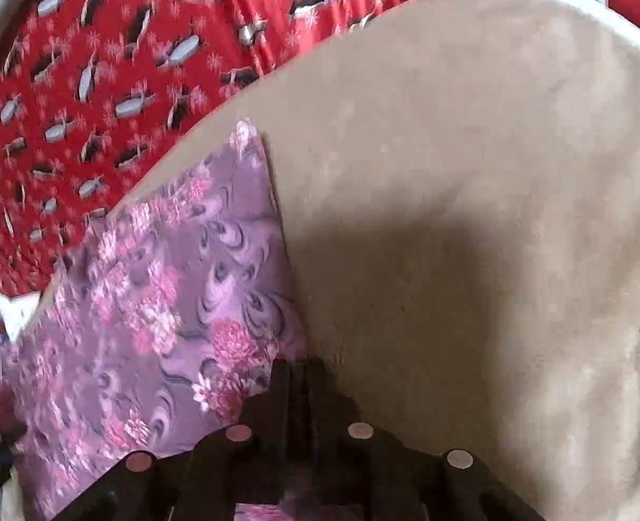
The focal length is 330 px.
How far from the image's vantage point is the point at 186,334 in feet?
0.472

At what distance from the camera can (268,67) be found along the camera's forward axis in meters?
0.286

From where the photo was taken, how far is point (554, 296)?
80 millimetres

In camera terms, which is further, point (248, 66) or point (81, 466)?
point (248, 66)

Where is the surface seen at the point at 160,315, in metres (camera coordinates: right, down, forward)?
(-0.089, 0.030, 0.164)

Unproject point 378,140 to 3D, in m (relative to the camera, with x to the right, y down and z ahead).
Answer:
(0.028, -0.057, 0.145)

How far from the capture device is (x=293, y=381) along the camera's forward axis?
0.103 meters

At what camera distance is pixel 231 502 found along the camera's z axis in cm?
5.4

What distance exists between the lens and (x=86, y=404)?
0.557ft

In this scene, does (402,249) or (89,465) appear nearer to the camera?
(402,249)

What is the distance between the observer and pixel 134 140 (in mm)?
318

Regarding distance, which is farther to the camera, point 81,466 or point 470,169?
point 81,466

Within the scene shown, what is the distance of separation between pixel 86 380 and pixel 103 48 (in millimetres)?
312

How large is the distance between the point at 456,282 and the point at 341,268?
45 mm

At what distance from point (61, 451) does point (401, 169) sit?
0.314 metres

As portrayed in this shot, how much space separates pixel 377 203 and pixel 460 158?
40 millimetres

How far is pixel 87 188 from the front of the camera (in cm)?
34.8

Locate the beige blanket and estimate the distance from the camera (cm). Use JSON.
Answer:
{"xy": [498, 220], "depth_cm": 10.0}
